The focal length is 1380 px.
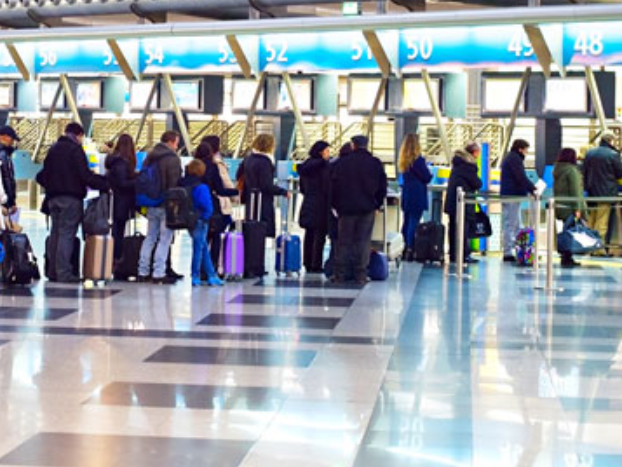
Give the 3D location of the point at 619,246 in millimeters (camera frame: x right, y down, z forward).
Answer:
(4302, 176, 19654)

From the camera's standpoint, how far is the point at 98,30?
66.9 feet

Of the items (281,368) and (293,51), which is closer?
(281,368)

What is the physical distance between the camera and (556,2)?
699 inches

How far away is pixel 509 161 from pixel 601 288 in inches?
111

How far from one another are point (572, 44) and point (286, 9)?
414 cm

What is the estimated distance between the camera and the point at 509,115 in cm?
2090

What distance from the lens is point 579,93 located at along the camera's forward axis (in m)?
19.9

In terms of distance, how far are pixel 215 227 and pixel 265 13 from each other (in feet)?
17.9

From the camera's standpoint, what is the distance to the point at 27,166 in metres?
27.8

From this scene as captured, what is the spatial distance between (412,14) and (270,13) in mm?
2489

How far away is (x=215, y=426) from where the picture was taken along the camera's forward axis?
22.2ft

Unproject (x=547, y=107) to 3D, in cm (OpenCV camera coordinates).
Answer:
(342, -183, 2016)

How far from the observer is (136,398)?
7.49 metres

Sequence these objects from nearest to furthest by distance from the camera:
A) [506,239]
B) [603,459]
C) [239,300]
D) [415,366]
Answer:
1. [603,459]
2. [415,366]
3. [239,300]
4. [506,239]

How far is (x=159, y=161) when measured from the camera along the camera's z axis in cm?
1415

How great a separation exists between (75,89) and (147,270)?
12.8 meters

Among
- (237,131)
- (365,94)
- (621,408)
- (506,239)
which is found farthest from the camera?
(237,131)

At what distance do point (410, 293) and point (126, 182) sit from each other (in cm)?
318

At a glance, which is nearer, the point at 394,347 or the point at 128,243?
the point at 394,347

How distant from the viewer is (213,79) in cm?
2433

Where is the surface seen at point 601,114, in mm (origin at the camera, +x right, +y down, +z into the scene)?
(4104, -1691, 19768)

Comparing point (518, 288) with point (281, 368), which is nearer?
point (281, 368)
